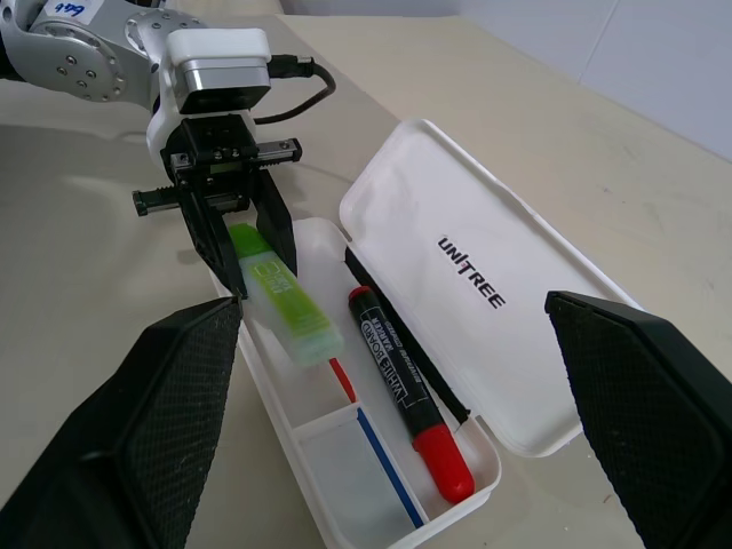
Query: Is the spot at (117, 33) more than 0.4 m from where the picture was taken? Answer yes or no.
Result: No.
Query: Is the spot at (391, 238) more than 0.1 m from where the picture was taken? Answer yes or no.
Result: Yes.
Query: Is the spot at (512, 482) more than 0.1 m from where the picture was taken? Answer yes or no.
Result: Yes.
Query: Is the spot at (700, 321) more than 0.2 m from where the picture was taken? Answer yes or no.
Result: Yes.
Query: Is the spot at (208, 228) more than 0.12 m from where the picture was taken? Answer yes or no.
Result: Yes.
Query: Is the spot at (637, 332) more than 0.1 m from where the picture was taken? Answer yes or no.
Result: No.
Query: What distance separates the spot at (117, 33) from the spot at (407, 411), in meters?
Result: 0.265
